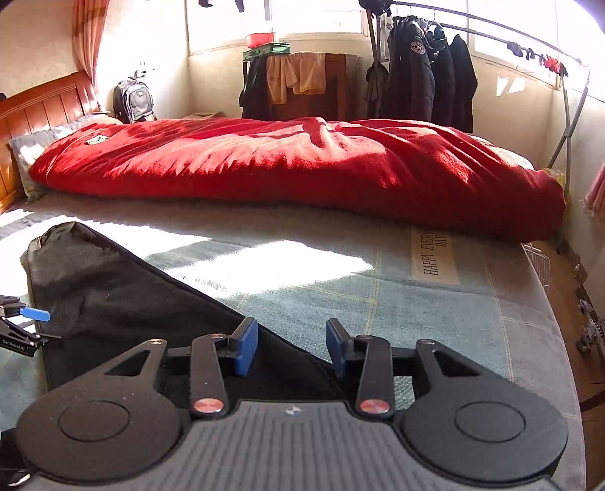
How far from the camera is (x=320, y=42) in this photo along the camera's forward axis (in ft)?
5.37

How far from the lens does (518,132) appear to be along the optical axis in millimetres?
1489

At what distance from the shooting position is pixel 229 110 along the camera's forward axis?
7.132 ft

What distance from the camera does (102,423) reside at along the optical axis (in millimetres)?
43

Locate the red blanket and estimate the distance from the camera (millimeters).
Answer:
(302, 170), 485 millimeters

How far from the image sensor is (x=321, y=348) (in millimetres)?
299

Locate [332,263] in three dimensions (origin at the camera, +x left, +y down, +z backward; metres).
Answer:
(-0.057, 0.006, -0.411)

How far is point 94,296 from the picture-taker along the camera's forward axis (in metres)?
0.36

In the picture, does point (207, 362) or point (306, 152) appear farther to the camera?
point (306, 152)

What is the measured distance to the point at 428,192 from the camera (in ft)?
1.45

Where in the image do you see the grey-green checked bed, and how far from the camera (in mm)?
(378, 302), 348 mm

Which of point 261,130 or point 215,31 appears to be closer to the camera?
point 261,130

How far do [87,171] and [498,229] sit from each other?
1.09 m

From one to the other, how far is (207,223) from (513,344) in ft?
1.78

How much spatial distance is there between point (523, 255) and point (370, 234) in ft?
1.06

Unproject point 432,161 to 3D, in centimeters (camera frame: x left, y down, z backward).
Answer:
(-25.1, -17.6, -44.7)

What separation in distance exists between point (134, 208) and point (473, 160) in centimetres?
74.8

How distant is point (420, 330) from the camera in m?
0.31

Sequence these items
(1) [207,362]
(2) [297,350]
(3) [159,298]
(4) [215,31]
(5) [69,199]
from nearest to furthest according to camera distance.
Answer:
1. (1) [207,362]
2. (2) [297,350]
3. (3) [159,298]
4. (5) [69,199]
5. (4) [215,31]
